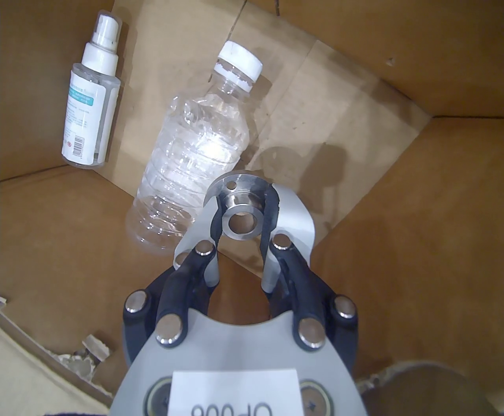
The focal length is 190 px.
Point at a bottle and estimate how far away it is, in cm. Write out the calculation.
Location: (192, 157)
Opposite edges: (137, 241), (252, 53)
Apparent size = √((252 − 137)² + (241 − 53)²) = 220 px
Real size ≈ 18.1 cm
Distance = focal length × real size / apparent size = 190 × 18.1 / 220 = 15.6 cm
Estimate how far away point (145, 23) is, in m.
0.155
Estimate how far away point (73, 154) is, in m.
0.181
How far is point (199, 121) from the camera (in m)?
0.137
